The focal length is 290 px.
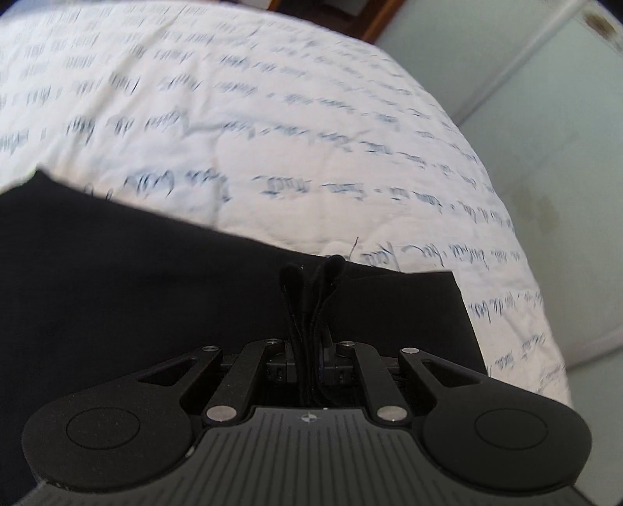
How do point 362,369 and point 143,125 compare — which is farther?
point 143,125

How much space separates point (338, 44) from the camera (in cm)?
41.7

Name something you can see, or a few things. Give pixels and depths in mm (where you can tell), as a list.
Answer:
- pale wardrobe door [565,136]
- white printed bedspread [273,117]: 238 mm

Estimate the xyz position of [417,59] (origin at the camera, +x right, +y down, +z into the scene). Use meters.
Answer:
(0.425, -0.791, 0.878)

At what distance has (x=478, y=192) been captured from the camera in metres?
0.363

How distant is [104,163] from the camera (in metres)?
0.150

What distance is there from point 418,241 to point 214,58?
11.22 inches

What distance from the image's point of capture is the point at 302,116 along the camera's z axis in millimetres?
257

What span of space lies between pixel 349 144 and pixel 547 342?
379 mm

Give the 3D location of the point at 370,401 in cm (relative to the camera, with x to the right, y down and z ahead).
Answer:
(1.5, 3.4, 6.4)

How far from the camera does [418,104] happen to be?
16.36 inches

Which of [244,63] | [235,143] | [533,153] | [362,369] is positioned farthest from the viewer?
[533,153]

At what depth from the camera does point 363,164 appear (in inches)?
10.32

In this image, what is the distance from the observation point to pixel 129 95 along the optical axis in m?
0.180

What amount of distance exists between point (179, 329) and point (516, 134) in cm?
82.5

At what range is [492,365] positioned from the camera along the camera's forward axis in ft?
0.743

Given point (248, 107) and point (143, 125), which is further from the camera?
point (248, 107)

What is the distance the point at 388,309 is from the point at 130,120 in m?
0.236
